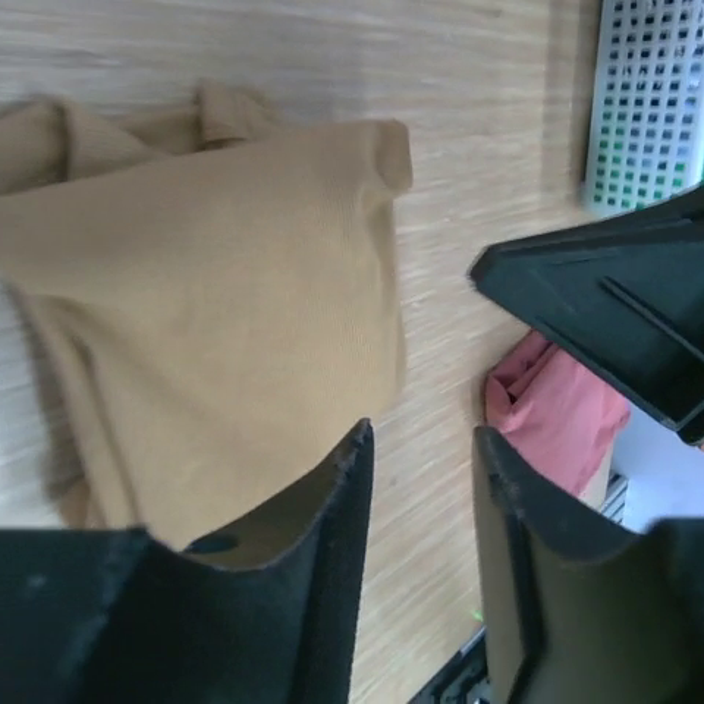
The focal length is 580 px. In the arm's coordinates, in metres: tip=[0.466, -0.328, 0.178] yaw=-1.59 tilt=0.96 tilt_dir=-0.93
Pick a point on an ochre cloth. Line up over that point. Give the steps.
Ochre cloth: pixel (191, 363)
Where the gripper would land: (155, 315)
Offset right in the image ≈ -0.008 m (measured parallel to the ground, though from here the point appears right of the landing spot)
Offset up in the image ≈ -0.008 m
Image right, in the arm's axes = (cos(yaw), sin(yaw)) = (cos(-1.59), sin(-1.59)) = (-0.019, -1.000)
Image up, in the arm's axes = (-sin(yaw), cos(yaw)) = (1.000, -0.019)
Move = offset right × image right + offset up × image up = -0.008 × (-0.019, -1.000) + (-0.008) × (1.000, -0.019) = (-0.008, 0.008) m
New position = tip + move = (0.466, -0.328) + (-0.008, 0.008) = (0.458, -0.320) m
Distance to move = √((-0.008)² + 0.008²) = 0.011 m
Already lined up (within 0.02 m)? 0.011 < 0.02, so yes
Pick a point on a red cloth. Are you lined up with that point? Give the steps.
Red cloth: pixel (559, 414)
Where the gripper would land: (155, 315)
Offset right in the image ≈ 0.281 m
Offset up in the image ≈ -0.133 m
Image right, in the arm's axes = (cos(yaw), sin(yaw)) = (cos(-1.59), sin(-1.59)) = (-0.019, -1.000)
Image up, in the arm's axes = (-sin(yaw), cos(yaw)) = (1.000, -0.019)
Move = offset right × image right + offset up × image up = 0.281 × (-0.019, -1.000) + (-0.133) × (1.000, -0.019) = (-0.138, -0.278) m
New position = tip + move = (0.466, -0.328) + (-0.138, -0.278) = (0.328, -0.606) m
Distance to move = √((-0.138)² + (-0.278)²) = 0.310 m
Lined up (within 0.02 m)? 0.310 ≥ 0.02, so no
